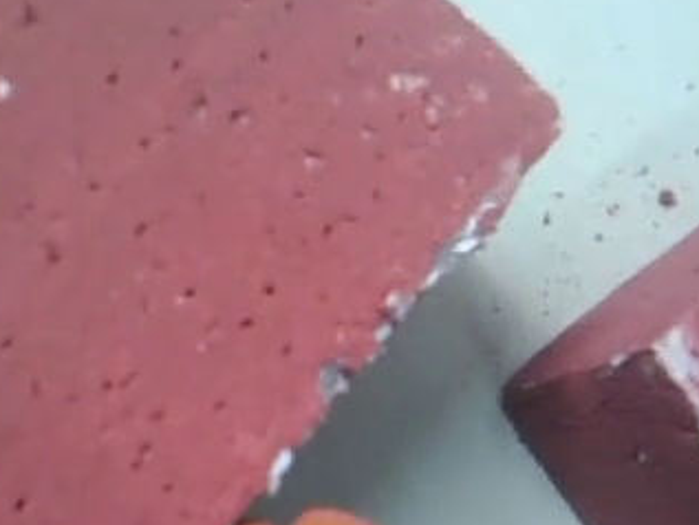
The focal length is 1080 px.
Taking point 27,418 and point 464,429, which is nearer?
point 27,418

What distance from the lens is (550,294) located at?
178mm

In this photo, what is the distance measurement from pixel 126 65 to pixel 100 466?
42 millimetres

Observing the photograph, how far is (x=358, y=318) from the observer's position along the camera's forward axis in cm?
11.4

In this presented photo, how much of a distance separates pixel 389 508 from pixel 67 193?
77 mm

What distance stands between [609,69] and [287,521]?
9.3 cm

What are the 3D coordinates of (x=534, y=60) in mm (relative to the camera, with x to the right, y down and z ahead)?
(31, -33, 184)

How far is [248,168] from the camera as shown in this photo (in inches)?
4.54

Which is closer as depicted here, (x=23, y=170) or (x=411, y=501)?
(x=23, y=170)

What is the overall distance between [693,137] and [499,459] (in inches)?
2.57

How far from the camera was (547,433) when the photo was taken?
0.530ft

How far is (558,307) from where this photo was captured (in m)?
0.178

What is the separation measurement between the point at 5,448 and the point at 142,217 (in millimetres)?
27

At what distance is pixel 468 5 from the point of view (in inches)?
7.20

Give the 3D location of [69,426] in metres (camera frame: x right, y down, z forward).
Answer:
(-0.028, 0.016, 0.106)

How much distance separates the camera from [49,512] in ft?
0.342

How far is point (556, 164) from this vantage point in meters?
0.182

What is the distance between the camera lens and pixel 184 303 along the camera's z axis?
0.111 m

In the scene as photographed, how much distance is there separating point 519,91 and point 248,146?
31 mm

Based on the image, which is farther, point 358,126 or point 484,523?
point 484,523

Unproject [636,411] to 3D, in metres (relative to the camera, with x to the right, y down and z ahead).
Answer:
(0.036, 0.019, 0.137)
